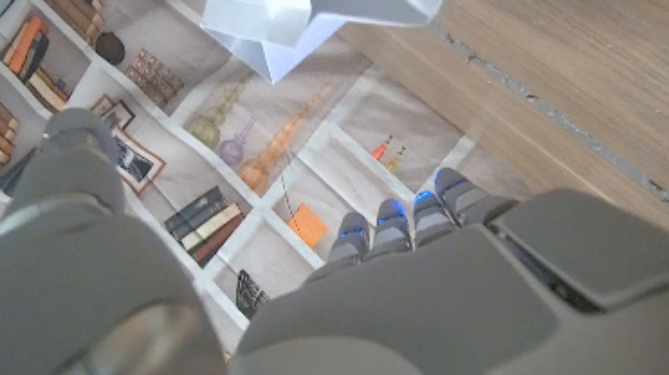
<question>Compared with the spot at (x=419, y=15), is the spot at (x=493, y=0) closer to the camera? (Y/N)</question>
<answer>N</answer>
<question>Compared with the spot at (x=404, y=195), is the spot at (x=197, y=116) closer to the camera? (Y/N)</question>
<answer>N</answer>
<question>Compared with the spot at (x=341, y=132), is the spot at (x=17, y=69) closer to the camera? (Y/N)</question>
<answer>N</answer>
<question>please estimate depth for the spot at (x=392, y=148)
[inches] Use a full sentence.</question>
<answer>Along the camera's viewing axis, the spot at (x=392, y=148) is 23.7 inches out.</answer>
